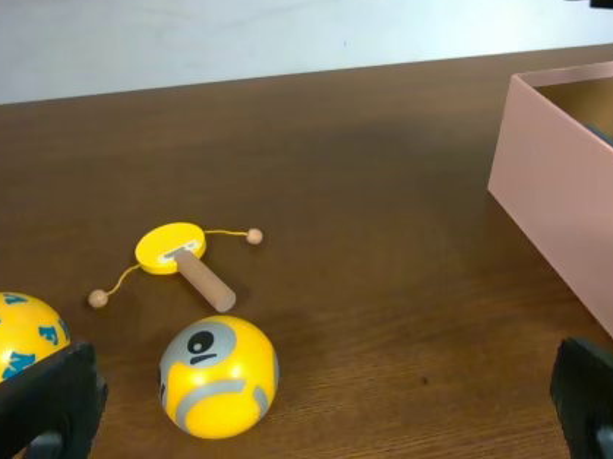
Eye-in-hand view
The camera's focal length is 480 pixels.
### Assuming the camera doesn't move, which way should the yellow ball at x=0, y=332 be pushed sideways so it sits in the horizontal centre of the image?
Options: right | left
right

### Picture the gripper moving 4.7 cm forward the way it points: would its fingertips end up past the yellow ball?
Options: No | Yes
No

